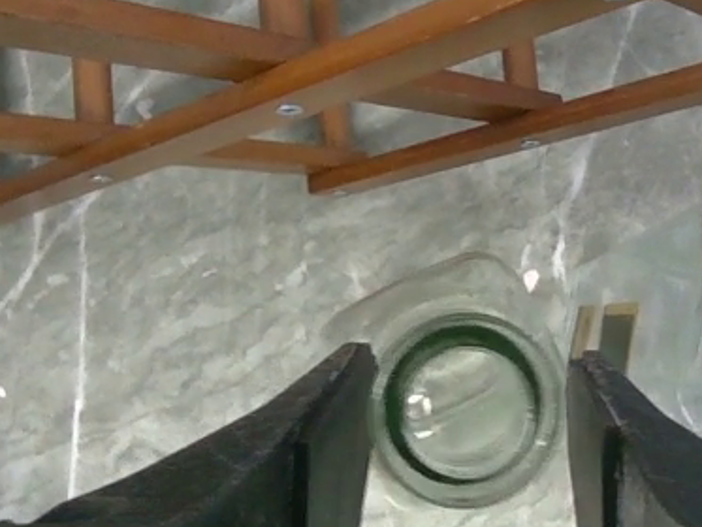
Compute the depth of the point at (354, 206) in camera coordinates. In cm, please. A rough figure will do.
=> ~39 cm.
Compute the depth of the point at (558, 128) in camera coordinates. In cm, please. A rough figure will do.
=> ~28 cm.
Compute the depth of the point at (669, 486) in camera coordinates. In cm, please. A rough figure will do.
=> ~8 cm.
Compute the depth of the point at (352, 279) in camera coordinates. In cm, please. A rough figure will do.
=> ~38 cm.
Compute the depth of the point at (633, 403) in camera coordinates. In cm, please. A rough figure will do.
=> ~11 cm.
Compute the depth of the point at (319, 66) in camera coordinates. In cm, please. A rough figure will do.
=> ~21 cm.
